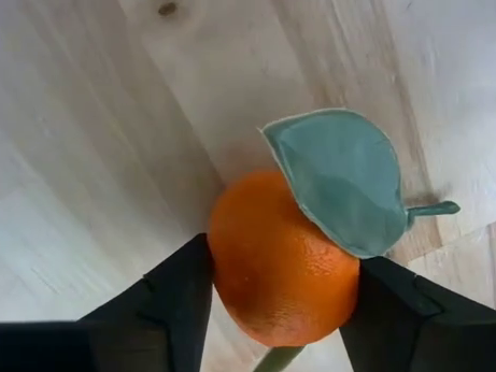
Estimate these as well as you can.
**Find the distance between the orange at 285,281 and the camera.
A: 2.6 cm B: 1.5 cm C: 7.9 cm D: 4.6 cm**
C

**Find the distance between the green leaf at 334,154 and the camera.
A: 15.4 cm B: 7.8 cm**
B

**How far would I have to move to get from the orange at 285,281 to the green leaf at 334,154 in a straight line?
A: 6.7 cm B: 1.4 cm C: 3.0 cm D: 14.7 cm**
C

**Determine whether the orange at 285,281 is wider than 8 cm.
A: Yes B: No**
B

